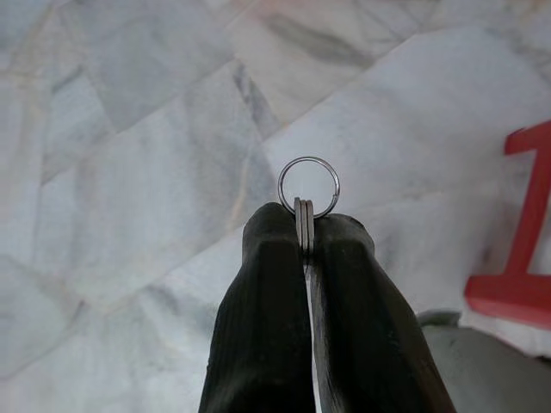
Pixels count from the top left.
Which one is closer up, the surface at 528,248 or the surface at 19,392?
surface at 528,248

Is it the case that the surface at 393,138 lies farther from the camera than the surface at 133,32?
No

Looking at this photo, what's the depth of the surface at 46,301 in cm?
78.5

